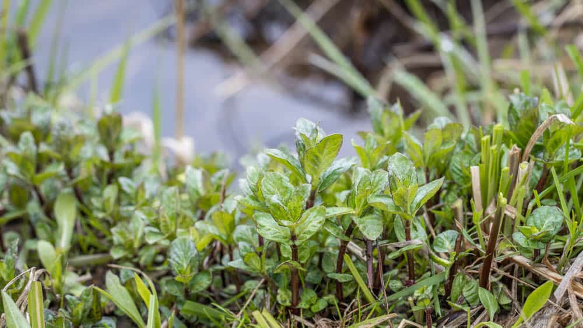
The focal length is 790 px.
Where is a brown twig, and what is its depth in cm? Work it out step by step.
Location: (491, 245)
Endpoints: (482, 287), (503, 198)
Apparent size = sqrt((503 - 482)**2 + (287 - 198)**2) = 91 px
Real size ~ 5.8 cm
Distance = focal length * real size / apparent size = 790 * 5.8 / 91 = 50.4 cm
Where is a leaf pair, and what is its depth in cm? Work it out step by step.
Location: (291, 229)
Endpoints: (257, 230), (323, 222)
Apparent size = sqrt((323 - 257)**2 + (230 - 222)**2) = 66 px
Real size ~ 4.2 cm
Distance = focal length * real size / apparent size = 790 * 4.2 / 66 = 50.3 cm
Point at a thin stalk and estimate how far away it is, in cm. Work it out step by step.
Location: (456, 248)
Endpoints: (448, 297), (460, 199)
Apparent size = sqrt((460 - 448)**2 + (297 - 199)**2) = 99 px
Real size ~ 6.7 cm
Distance = focal length * real size / apparent size = 790 * 6.7 / 99 = 53.5 cm
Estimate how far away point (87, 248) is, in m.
0.655
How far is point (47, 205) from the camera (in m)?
0.661
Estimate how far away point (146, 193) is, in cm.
64.4
